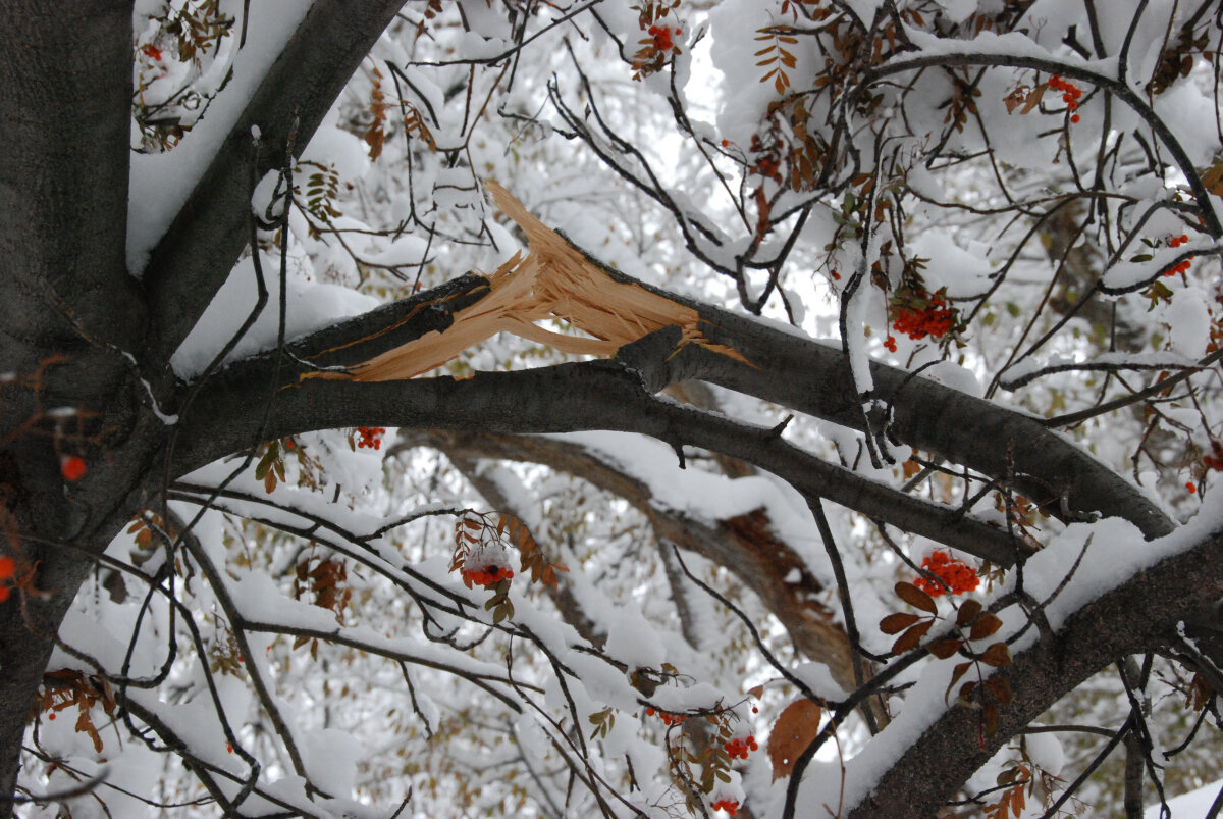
(1) How much length does the wood splinter have (m)?
Solution: 0.430 m
(2) What depth would a depth sensor at the camera report for the dried brown leaf near (793, 734) (m)?
Solution: 0.898 m
(3) The dried brown leaf near (793, 734) length (m)?
Solution: 0.084 m
(4) With the gripper opened to 0.4 m, will the wood splinter fit between the fingers? (Y/N)
Solution: Y
(5) the dried brown leaf near (793, 734) how wide
[m]
Solution: 0.038 m
(6) Distance between the curved branch near (559, 414) and the wood splinter near (538, 301) please
[m]
Solution: 0.158 m
(7) Estimate the camera's range to the wood splinter. [m]
Solution: 1.042 m
